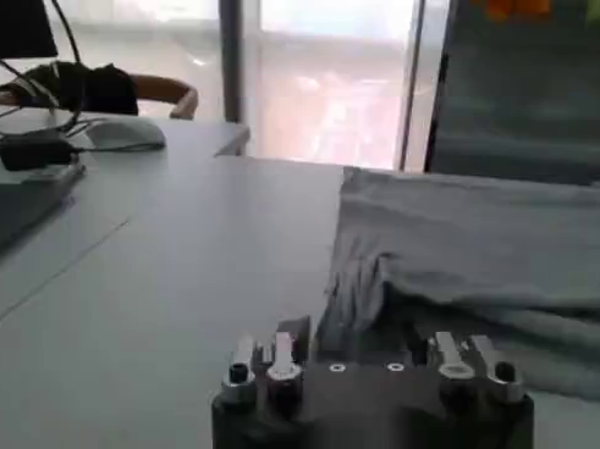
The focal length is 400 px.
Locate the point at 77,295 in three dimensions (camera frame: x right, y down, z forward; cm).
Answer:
(-14.0, 4.5, 26.7)

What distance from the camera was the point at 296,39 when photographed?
154.9 centimetres

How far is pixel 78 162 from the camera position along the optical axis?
50.1cm

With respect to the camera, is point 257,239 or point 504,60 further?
point 504,60

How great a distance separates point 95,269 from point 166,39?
1.60 m

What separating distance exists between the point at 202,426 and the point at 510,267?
9.20 inches

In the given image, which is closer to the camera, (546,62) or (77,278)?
(77,278)

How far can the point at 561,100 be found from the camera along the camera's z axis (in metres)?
1.25

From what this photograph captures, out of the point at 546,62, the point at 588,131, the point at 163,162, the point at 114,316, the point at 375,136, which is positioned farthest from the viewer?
the point at 375,136

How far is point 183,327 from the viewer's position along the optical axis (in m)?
0.24

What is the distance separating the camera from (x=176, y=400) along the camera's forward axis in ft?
0.63

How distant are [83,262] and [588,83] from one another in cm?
150.3

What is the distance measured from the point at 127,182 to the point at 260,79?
1.30 m

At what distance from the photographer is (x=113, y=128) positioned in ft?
1.89

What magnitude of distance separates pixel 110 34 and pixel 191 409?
1.85 m

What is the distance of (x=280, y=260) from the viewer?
0.31 metres

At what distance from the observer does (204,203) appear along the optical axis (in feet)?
1.34

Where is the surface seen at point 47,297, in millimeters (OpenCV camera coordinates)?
(-158, 46, 265)

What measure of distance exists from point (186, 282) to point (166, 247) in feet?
0.18

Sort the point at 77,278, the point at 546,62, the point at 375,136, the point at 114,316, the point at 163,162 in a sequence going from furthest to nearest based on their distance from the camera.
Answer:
the point at 375,136
the point at 546,62
the point at 163,162
the point at 77,278
the point at 114,316

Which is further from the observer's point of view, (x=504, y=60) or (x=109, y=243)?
(x=504, y=60)

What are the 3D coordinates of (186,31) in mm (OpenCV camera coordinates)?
(-439, -755, 1619)

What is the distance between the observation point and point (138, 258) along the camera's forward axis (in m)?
0.31
